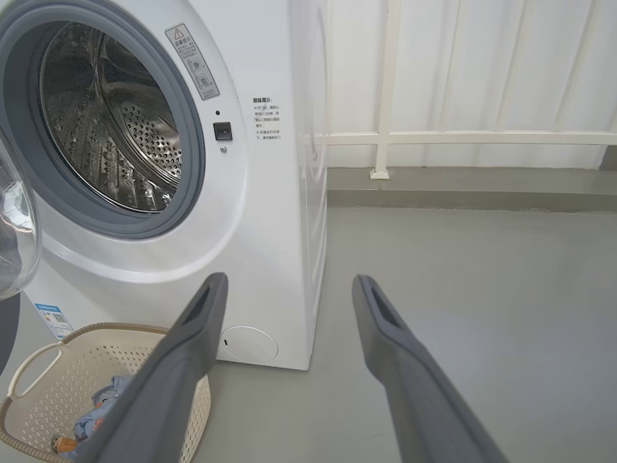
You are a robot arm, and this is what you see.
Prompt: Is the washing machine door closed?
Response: No, the door is open.

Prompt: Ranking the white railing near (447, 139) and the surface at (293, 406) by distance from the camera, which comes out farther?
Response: white railing near (447, 139)

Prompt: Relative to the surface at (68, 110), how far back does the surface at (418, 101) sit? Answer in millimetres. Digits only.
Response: 624

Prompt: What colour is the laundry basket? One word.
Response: Beige

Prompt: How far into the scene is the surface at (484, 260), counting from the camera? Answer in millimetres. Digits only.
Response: 914

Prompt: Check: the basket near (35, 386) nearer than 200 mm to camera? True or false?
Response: False.

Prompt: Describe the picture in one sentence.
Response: A gripper reaches over a grey floor beside an open white front-loading washing machine, with a basket holding some cloth in front of it and a white railing behind.

